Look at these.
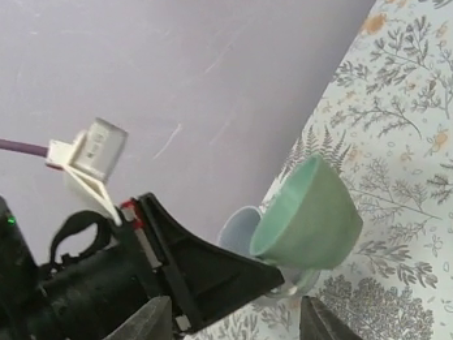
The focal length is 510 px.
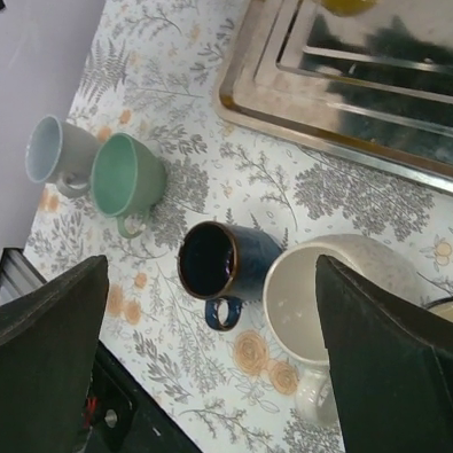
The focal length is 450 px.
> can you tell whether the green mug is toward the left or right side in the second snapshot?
left
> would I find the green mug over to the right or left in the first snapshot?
right
